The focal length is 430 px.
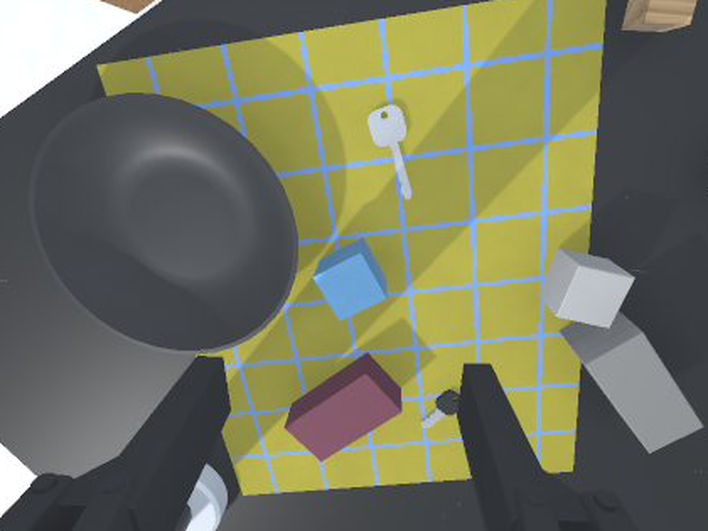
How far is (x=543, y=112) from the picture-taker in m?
0.24

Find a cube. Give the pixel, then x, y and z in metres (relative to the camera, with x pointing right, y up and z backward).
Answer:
[351,278], at (0.000, -0.009, -0.250)

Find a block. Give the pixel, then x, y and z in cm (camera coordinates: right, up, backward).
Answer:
(344, 408), at (-0.5, -9.9, -28.8)

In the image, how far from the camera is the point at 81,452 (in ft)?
1.16

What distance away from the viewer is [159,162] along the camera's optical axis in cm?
26.4

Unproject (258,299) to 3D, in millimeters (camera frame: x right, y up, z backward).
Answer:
(-59, -23, -276)

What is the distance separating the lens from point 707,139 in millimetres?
242

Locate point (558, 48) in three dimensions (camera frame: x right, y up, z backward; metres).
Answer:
(0.110, 0.114, -0.233)

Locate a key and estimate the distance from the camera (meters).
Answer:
(391, 137), 0.251 meters

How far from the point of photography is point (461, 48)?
9.30 inches

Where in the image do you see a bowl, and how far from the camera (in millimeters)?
(164, 223), 277 millimeters

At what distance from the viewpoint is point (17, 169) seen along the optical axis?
277mm

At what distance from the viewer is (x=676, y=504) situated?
0.33 m

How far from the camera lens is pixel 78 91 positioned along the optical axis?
259mm
